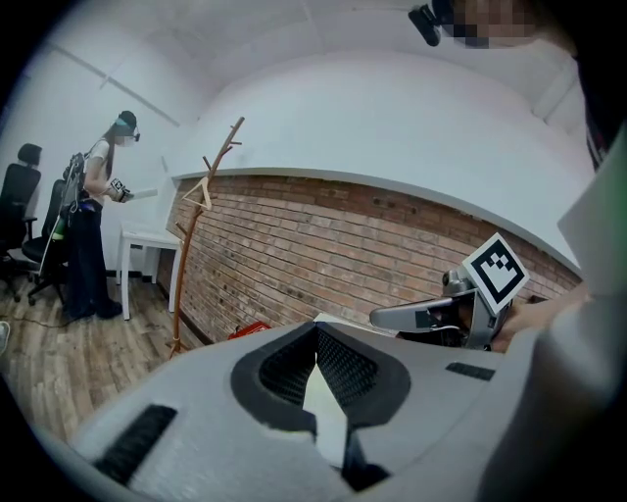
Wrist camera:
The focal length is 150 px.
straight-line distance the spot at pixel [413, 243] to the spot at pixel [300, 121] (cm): 96.8
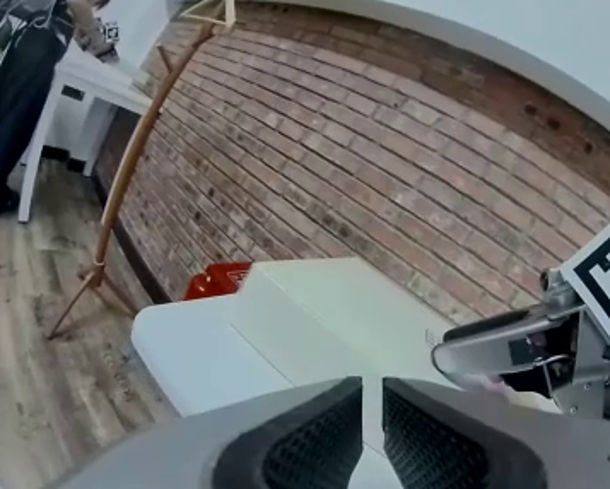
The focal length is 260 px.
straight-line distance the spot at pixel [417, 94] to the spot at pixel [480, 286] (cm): 57.1
